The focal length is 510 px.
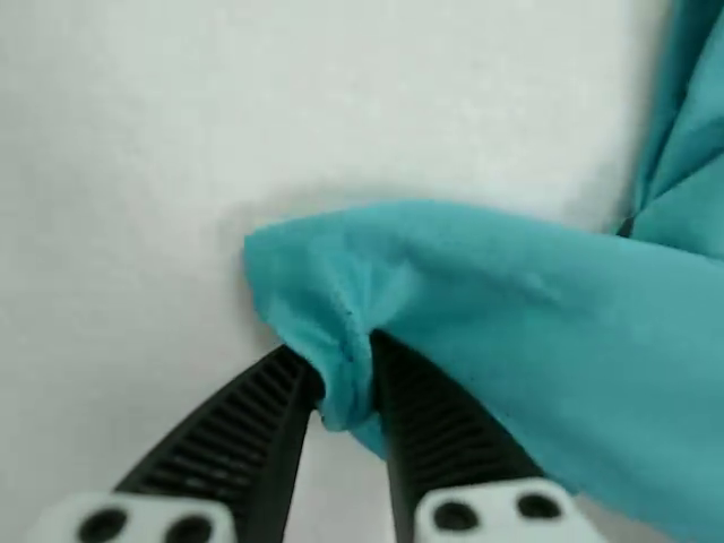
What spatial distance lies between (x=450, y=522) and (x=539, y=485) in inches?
0.59

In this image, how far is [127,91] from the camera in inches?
4.61

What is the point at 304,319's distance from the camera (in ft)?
0.401

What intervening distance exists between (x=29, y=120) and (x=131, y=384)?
6.7cm

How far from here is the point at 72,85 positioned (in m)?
0.118

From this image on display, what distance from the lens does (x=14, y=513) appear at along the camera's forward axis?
0.455 feet

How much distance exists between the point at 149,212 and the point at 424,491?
0.088 metres

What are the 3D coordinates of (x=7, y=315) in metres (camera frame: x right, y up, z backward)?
(-0.089, -0.011, -0.128)

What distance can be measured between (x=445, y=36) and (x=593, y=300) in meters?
0.069

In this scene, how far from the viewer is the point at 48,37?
0.116 m

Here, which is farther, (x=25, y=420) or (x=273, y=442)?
(x=25, y=420)

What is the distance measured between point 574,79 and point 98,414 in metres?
0.139

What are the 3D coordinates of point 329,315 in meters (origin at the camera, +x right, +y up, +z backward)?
(-0.008, -0.010, -0.121)

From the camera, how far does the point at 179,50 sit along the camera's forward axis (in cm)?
11.5

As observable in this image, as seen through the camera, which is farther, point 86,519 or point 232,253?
point 232,253

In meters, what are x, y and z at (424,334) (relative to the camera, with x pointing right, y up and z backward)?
(0.016, -0.016, -0.131)

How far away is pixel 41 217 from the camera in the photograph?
123mm

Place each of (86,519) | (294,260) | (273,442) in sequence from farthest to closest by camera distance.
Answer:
(294,260), (273,442), (86,519)

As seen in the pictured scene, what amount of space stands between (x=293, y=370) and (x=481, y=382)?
0.049 metres

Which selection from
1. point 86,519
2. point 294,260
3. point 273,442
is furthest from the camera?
point 294,260

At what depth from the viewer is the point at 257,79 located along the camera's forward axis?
115 millimetres

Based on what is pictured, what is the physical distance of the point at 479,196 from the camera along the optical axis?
4.62 inches

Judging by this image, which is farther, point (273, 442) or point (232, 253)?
point (232, 253)
